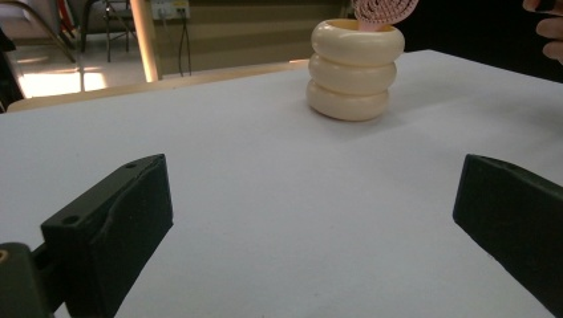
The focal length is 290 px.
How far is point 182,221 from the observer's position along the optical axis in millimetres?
198

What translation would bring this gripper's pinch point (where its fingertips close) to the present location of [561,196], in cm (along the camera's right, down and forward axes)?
(5.2, 0.2, -4.9)

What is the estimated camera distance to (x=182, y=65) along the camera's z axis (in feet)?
4.893

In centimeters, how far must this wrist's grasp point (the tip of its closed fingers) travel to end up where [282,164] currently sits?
14.7

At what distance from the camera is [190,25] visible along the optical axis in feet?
4.677

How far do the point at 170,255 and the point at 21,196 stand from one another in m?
0.130

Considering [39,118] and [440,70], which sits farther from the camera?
[440,70]

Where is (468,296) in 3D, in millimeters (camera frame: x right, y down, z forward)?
(106, 78, 161)

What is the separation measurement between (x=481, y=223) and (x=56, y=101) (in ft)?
1.553

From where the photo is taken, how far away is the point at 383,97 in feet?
1.091

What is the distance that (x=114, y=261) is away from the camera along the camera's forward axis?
0.064 m

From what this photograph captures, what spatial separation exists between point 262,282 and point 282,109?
0.777 feet

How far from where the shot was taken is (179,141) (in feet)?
0.940

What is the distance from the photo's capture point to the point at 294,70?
49.1 centimetres

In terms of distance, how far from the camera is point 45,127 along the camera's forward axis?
0.966 ft

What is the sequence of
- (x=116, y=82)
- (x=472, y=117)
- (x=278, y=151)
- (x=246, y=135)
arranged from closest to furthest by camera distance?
(x=278, y=151) → (x=246, y=135) → (x=472, y=117) → (x=116, y=82)

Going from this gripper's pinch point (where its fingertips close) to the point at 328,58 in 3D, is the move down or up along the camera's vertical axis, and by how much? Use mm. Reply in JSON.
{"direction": "up", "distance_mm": 115}

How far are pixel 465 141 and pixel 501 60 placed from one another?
0.573 meters

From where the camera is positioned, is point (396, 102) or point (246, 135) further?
point (396, 102)

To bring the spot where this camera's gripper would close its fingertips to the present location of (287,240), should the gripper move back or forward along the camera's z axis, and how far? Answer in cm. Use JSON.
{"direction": "forward", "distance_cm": 7.6}

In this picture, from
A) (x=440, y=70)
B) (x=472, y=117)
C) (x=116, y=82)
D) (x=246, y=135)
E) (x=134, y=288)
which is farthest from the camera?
(x=116, y=82)

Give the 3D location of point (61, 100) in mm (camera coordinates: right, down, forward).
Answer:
(-296, -79, 386)

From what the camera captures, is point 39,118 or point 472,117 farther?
point 472,117

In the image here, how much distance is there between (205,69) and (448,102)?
137.1cm

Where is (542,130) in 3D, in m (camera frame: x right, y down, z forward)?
(0.313, -0.033, 0.340)

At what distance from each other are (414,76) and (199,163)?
0.414m

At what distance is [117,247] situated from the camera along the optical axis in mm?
65
